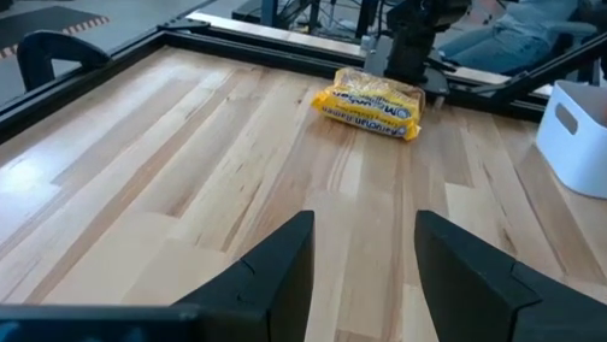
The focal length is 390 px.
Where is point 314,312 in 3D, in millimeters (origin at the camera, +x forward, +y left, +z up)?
(261, -8, -94)

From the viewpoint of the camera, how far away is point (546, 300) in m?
0.058

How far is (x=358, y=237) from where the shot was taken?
32.1cm

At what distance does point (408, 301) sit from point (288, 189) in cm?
14.6

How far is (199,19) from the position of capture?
0.675 metres

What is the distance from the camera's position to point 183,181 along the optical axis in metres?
0.355

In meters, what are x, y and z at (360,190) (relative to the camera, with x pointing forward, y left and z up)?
(0.371, -0.055, -0.019)

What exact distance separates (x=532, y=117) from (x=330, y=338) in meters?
0.467

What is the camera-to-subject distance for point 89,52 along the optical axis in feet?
1.549

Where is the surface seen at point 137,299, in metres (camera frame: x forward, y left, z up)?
(0.257, 0.104, -0.081)

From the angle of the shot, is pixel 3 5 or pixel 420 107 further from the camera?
pixel 3 5

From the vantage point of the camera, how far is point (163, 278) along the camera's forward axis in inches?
10.67

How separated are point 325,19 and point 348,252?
2458 millimetres

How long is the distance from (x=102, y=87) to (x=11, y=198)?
203mm

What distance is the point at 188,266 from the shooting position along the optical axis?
0.923 feet

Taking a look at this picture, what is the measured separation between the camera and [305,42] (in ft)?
2.191

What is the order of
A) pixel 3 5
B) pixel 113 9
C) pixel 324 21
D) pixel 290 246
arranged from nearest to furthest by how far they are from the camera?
1. pixel 290 246
2. pixel 324 21
3. pixel 3 5
4. pixel 113 9

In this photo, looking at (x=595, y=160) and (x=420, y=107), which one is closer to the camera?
(x=595, y=160)

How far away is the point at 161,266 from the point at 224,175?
0.366 ft

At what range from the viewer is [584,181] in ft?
1.312

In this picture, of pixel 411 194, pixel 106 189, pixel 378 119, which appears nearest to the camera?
pixel 106 189

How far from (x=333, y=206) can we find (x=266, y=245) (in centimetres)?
26.9

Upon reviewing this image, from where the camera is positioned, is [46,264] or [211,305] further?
[46,264]
